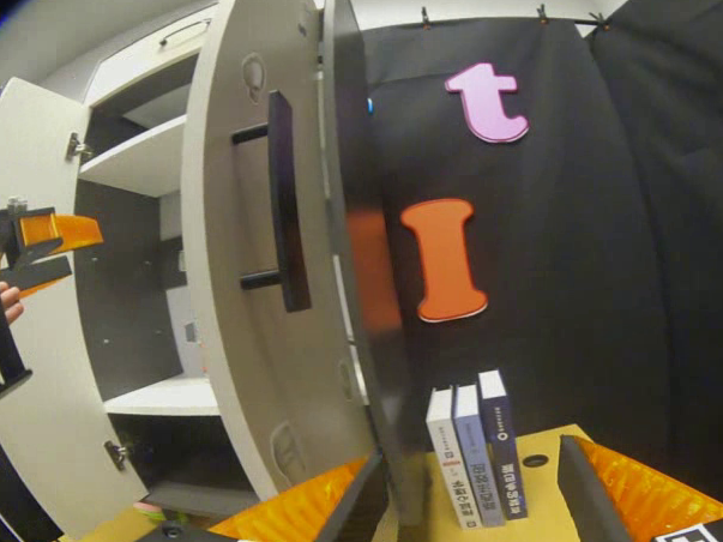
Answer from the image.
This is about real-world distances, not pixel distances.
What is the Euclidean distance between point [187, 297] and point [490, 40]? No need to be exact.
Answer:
1109 millimeters
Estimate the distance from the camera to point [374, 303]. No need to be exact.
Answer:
507 millimeters
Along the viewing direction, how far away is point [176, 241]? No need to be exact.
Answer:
793 millimeters
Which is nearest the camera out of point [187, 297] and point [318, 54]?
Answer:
Point [318, 54]
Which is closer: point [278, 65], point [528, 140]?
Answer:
Point [278, 65]
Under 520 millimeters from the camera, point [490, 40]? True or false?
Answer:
False
